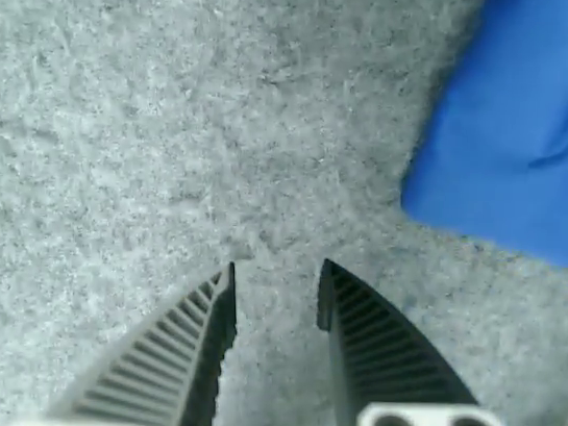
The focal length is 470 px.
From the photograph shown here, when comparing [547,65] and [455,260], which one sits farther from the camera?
[455,260]

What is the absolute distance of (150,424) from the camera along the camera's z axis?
0.08 meters

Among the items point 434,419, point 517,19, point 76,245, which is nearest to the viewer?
point 434,419

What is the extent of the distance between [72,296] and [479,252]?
19.5 cm

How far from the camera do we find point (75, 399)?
0.08 metres

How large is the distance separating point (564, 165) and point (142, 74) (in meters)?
0.18

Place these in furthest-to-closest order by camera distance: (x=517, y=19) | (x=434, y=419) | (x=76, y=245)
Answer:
(x=76, y=245)
(x=517, y=19)
(x=434, y=419)

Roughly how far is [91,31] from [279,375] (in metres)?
0.18

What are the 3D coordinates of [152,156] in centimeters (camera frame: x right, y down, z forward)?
(-5.8, -2.5, 20.6)

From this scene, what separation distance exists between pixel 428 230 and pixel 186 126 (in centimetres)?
12.1

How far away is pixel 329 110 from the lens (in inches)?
7.96

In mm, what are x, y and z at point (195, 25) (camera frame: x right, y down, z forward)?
(-36, -77, 191)

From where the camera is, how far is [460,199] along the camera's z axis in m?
0.21

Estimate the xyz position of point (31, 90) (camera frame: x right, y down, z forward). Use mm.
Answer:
(-106, -52, 197)

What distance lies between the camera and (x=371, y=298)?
0.12m

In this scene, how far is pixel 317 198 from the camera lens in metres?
0.21

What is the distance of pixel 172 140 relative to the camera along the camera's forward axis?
0.20 m

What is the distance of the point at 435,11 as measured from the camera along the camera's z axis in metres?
0.19

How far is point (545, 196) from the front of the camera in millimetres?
207

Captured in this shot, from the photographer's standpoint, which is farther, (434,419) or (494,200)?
(494,200)

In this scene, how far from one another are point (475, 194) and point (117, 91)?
0.526 ft

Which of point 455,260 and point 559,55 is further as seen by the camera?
point 455,260

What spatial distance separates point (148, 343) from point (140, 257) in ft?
0.42
